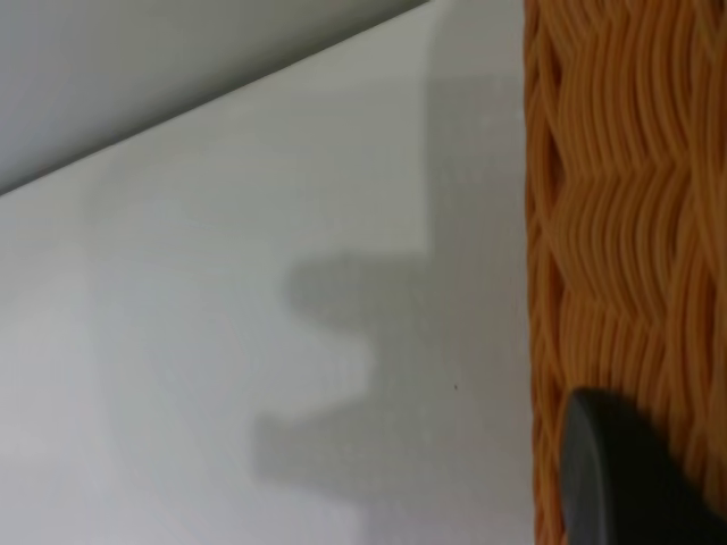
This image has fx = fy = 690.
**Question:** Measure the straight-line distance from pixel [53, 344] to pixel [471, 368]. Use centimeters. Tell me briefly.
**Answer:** From pixel [53, 344] to pixel [471, 368] it is 18.3 centimetres.

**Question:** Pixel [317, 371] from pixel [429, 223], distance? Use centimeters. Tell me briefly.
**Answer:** Pixel [317, 371] and pixel [429, 223] sit about 8.2 centimetres from each other.

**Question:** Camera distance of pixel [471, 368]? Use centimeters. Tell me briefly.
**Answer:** The range from the camera to pixel [471, 368] is 29.8 centimetres.

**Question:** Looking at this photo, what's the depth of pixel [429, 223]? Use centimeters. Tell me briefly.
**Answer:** The depth of pixel [429, 223] is 30.7 centimetres.

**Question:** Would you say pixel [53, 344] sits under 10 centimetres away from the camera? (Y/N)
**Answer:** N.

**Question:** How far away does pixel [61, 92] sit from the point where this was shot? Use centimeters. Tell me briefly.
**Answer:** The camera sees pixel [61, 92] at a depth of 30.8 centimetres.

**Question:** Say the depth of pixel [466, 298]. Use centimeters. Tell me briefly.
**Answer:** Measured from the camera, pixel [466, 298] is 30.2 centimetres away.

